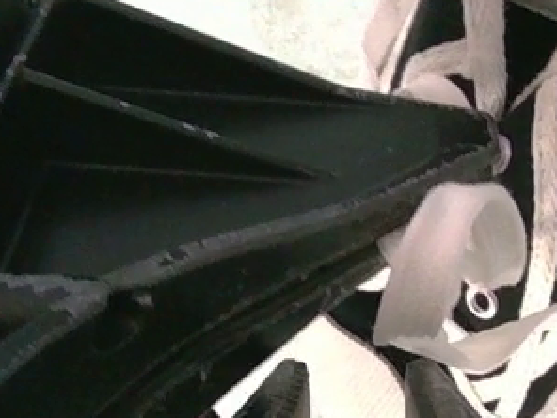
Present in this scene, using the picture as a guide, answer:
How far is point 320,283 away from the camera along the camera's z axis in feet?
0.42

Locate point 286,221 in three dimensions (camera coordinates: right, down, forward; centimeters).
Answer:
(0.2, 0.2, 11.9)

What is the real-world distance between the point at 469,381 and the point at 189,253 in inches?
4.70

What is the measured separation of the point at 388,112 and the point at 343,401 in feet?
0.40

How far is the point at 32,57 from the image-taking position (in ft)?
0.43

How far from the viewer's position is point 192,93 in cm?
14.7

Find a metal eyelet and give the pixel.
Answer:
(482, 302)

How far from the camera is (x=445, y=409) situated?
0.11m

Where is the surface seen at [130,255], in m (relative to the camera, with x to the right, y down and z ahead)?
(-0.021, 0.007, 0.121)

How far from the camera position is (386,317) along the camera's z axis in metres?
0.12

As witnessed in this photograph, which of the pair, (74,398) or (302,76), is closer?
(74,398)

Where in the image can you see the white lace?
(452, 249)

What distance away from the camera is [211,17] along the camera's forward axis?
0.29 metres

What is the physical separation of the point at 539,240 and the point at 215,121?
0.07 m

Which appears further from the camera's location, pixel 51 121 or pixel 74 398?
pixel 51 121

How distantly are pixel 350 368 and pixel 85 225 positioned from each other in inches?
5.18

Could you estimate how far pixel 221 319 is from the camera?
11.6 cm

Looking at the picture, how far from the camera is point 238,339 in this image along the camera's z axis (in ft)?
0.40

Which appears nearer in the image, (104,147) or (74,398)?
(74,398)
